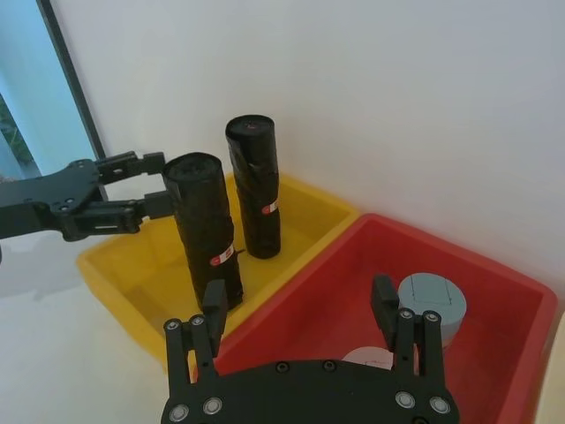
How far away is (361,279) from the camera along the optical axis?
375 mm

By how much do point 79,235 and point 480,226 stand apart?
33.1 centimetres

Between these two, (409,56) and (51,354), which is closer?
(409,56)

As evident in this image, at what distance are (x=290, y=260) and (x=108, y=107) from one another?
20.10 inches

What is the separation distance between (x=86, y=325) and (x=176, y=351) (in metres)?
0.267

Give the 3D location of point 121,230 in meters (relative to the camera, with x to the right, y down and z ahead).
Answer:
(-0.109, 0.012, 0.230)

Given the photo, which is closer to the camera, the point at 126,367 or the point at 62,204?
the point at 62,204

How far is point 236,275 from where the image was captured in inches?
12.98

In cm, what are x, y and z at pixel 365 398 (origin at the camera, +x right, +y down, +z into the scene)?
(2.3, 5.4, 9.9)

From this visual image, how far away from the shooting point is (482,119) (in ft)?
0.899

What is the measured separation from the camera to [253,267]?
39.6cm

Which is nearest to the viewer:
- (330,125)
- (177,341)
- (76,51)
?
(177,341)

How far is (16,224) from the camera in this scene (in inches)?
9.48

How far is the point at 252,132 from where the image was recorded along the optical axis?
12.54 inches

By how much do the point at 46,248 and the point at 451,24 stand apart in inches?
19.30

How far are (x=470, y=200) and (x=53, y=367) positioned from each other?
16.14 inches

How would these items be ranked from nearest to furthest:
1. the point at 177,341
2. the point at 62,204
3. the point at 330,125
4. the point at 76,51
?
the point at 177,341 < the point at 62,204 < the point at 330,125 < the point at 76,51

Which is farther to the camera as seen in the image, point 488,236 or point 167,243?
point 167,243

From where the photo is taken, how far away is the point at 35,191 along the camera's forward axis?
0.816ft

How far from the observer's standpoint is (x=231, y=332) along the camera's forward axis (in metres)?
0.257

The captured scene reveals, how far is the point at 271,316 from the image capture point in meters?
0.274

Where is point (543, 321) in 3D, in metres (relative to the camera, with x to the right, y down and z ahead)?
(0.192, 0.081, 0.254)

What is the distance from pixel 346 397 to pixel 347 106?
0.297 m
